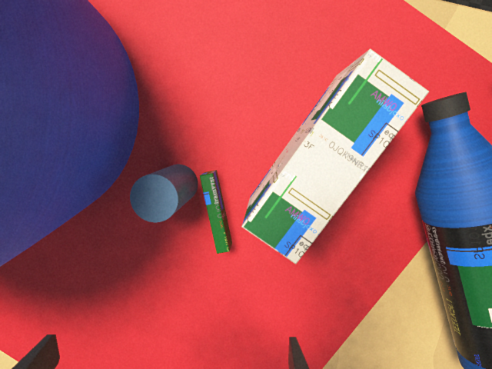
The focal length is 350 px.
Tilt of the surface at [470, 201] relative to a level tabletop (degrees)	22
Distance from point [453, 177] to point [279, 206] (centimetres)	13
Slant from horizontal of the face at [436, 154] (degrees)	68
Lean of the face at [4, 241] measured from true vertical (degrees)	3
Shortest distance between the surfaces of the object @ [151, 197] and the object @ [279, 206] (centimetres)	5
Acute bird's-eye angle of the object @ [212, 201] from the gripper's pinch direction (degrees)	79
